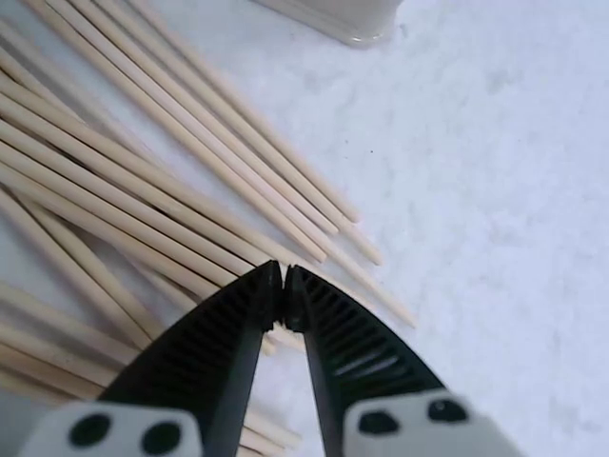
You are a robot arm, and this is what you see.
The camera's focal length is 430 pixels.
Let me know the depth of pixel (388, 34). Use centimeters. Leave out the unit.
21.1

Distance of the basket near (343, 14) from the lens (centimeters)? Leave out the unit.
18.0

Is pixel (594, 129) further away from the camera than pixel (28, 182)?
yep

